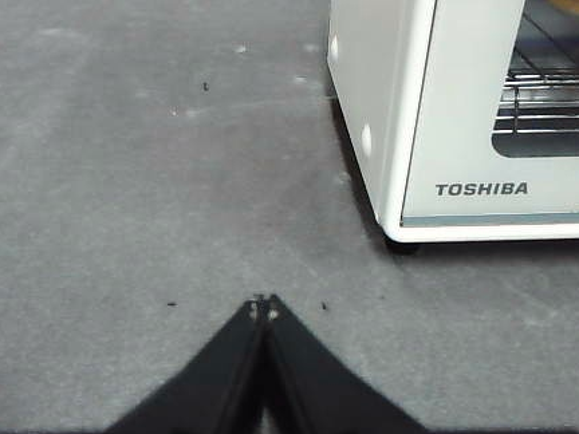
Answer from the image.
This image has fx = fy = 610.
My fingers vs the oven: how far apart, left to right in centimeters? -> 9.0 cm right
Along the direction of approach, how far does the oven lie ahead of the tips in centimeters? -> 12.9 cm
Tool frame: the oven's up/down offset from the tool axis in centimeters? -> 3.8 cm up
